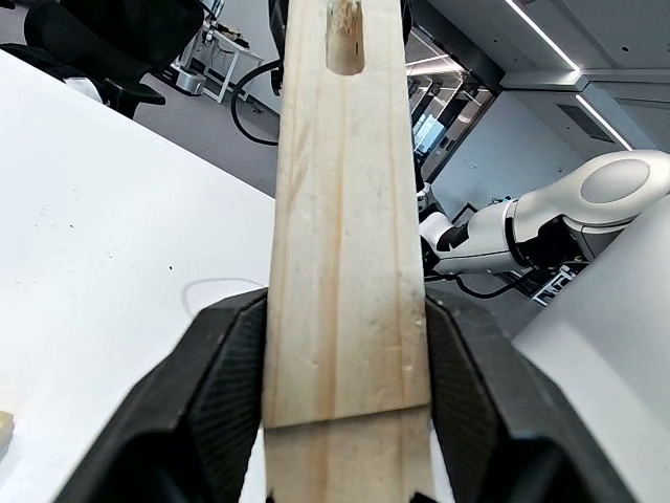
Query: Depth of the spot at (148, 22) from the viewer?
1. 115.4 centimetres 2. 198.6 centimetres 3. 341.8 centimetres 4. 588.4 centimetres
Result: 1.
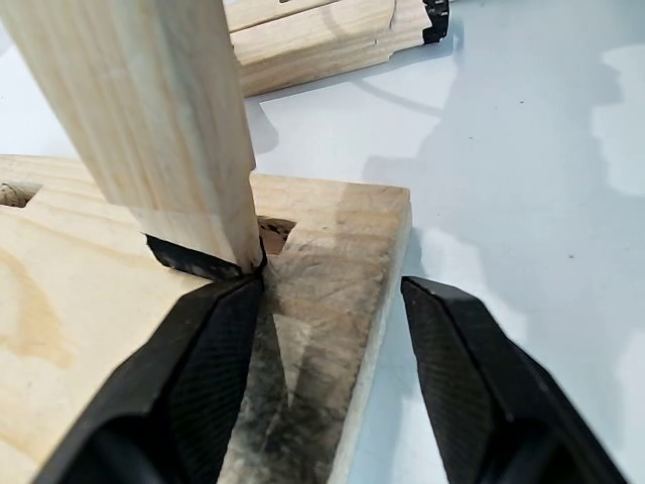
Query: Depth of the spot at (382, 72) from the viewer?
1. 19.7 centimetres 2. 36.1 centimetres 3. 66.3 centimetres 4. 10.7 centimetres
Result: 1.
